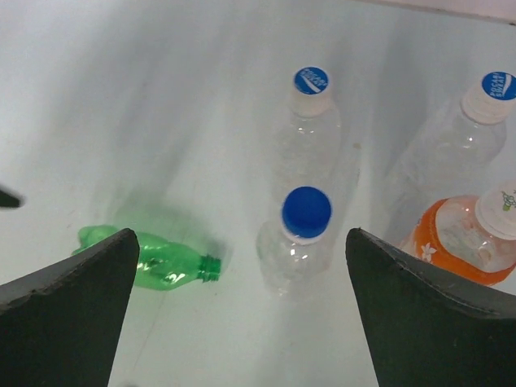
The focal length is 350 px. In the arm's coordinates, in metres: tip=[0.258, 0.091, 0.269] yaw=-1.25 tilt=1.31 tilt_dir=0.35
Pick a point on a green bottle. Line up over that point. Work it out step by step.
Green bottle: pixel (173, 265)
Going straight down, the gripper lands at: (263, 304)
Gap right in the picture ≈ -0.094 m
Gap up in the picture ≈ 0.038 m
Picture right, in the arm's axes = (cos(yaw), sin(yaw)) = (cos(-1.25), sin(-1.25)) = (0.315, -0.949)
Picture up, in the arm's axes = (-sin(yaw), cos(yaw)) = (0.949, 0.315)
Move = gap right * picture right + gap up * picture up = -0.094 * (0.315, -0.949) + 0.038 * (0.949, 0.315) = (0.006, 0.101) m
Target = tip + move = (0.258, 0.091) + (0.006, 0.101) = (0.264, 0.192) m
Distance to move = sqrt(0.006^2 + 0.101^2) = 0.101 m
Lined up already (within 0.02 m)? 0.101 >= 0.02, so no
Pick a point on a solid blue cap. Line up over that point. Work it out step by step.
Solid blue cap: pixel (307, 209)
Going straight down, the gripper lands at: (263, 304)
Gap right in the picture ≈ 0.035 m
Gap up in the picture ≈ 0.032 m
Picture right, in the arm's axes = (cos(yaw), sin(yaw)) = (cos(-1.25), sin(-1.25)) = (0.315, -0.949)
Picture up, in the arm's axes = (-sin(yaw), cos(yaw)) = (0.949, 0.315)
Move = gap right * picture right + gap up * picture up = 0.035 * (0.315, -0.949) + 0.032 * (0.949, 0.315) = (0.041, -0.023) m
Target = tip + move = (0.258, 0.091) + (0.041, -0.023) = (0.299, 0.068) m
Distance to move = sqrt(0.041^2 + (-0.023)^2) = 0.047 m
Lined up already (within 0.02 m)? 0.047 >= 0.02, so no
